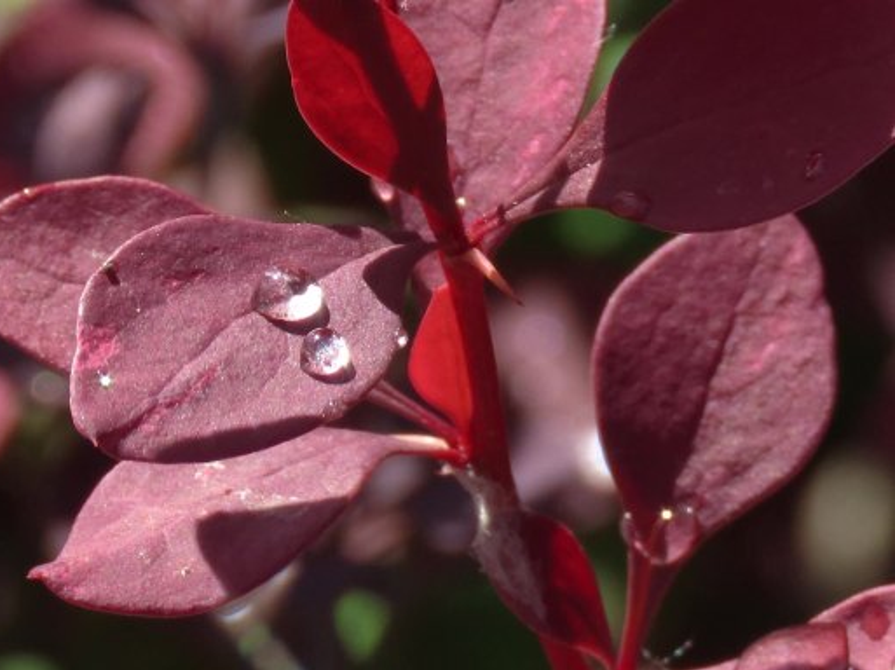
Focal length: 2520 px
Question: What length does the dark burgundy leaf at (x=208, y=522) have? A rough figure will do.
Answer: 0.02 m.

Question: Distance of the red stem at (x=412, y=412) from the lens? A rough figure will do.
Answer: 0.12 m.

